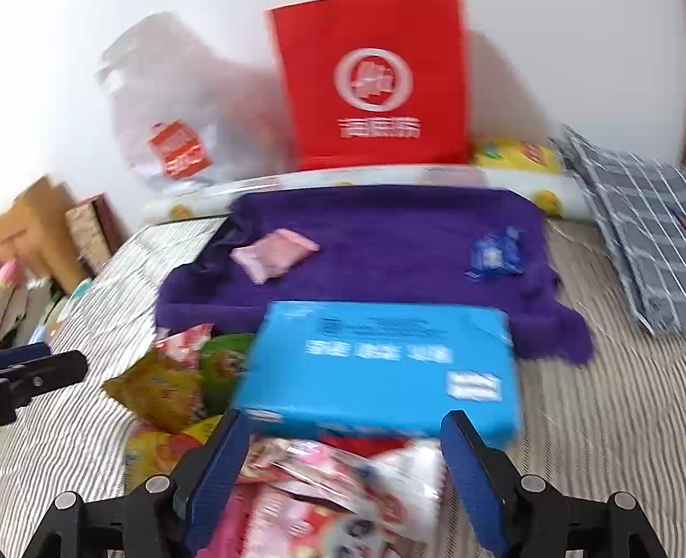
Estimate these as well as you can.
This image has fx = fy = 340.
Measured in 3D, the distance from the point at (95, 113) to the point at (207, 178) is 429 mm.
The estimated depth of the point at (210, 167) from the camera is 443 mm.
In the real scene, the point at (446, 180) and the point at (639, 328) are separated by 264 mm, point to point.
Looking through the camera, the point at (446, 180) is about 377 mm away.
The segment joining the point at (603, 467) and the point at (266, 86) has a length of 630 mm.
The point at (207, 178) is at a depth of 457 mm.
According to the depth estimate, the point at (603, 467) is 153 mm from the camera.
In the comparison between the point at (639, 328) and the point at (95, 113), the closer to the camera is the point at (639, 328).
